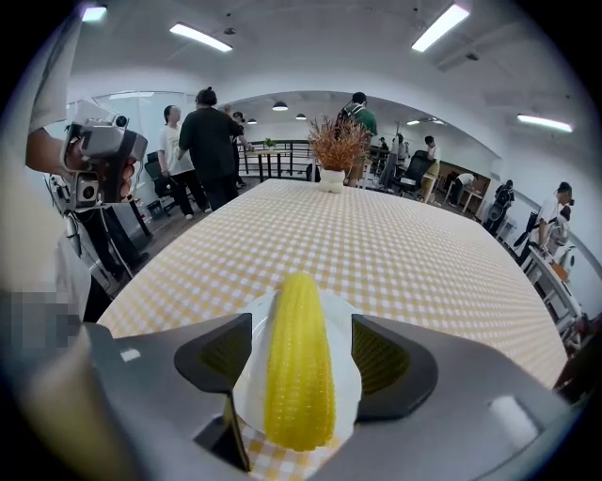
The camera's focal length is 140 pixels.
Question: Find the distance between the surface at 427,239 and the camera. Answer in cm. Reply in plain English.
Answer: The surface at 427,239 has a depth from the camera of 31.7 cm.

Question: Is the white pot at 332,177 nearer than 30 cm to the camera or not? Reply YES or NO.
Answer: NO

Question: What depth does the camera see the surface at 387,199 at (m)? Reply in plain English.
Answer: Measured from the camera, the surface at 387,199 is 0.517 m away.

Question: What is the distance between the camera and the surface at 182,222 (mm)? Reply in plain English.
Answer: The camera sees the surface at 182,222 at a depth of 1756 mm.

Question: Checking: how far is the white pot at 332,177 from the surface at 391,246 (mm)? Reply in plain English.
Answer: Measured point to point, the white pot at 332,177 and the surface at 391,246 are 324 mm apart.

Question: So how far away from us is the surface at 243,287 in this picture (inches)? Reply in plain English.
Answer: The z-distance from the camera to the surface at 243,287 is 7.6 in.

